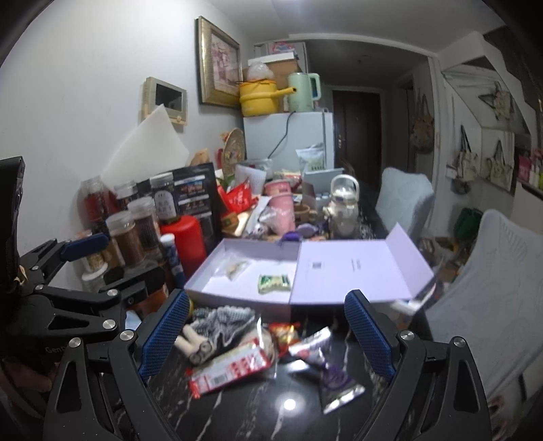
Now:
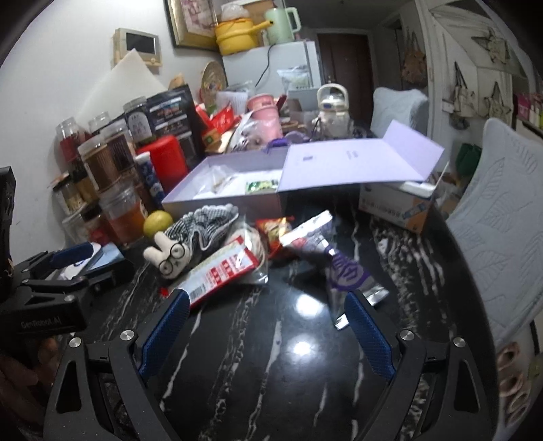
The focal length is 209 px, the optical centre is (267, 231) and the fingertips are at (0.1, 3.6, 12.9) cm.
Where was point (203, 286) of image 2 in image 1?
[225, 375]
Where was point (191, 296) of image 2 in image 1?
[214, 381]
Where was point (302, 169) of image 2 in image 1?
[311, 278]
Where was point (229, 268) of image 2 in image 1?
[247, 365]
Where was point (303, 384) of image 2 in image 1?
out of view
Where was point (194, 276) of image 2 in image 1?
[217, 365]
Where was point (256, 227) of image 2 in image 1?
[269, 329]
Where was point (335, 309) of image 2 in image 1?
[323, 402]
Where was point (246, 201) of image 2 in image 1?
[262, 305]
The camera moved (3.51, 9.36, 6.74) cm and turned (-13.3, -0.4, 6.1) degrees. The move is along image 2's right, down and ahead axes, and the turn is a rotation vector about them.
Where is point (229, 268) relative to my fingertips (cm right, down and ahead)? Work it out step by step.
In image 1: (247, 365)
Lens distortion: too large to triangulate
Depth ≈ 24.1 cm
Right of the camera = (x - centre x) × depth / focal length = (229 - 267) × 24.1 / 209 = -4.4 cm
Down from the camera = (y - centre y) × depth / focal length = (268 - 231) × 24.1 / 209 = 4.3 cm
Offset = (right, down, depth) - fingertips = (-4.4, 4.3, 24.1) - (0.1, 3.6, 12.9) = (-4.5, 0.7, 11.2) cm
If I closed now, would that point be between the fingertips? no
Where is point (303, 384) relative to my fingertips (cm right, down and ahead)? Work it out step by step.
In image 1: out of view, so can't triangulate
Depth ≈ 15.0 cm
Right of the camera ≈ 3.3 cm
Down from the camera ≈ 13.9 cm
Offset = (right, down, depth) - fingertips = (3.3, 13.9, 15.0) - (0.1, 3.6, 12.9) = (3.2, 10.3, 2.1) cm
If I closed now, would that point be between the fingertips? no
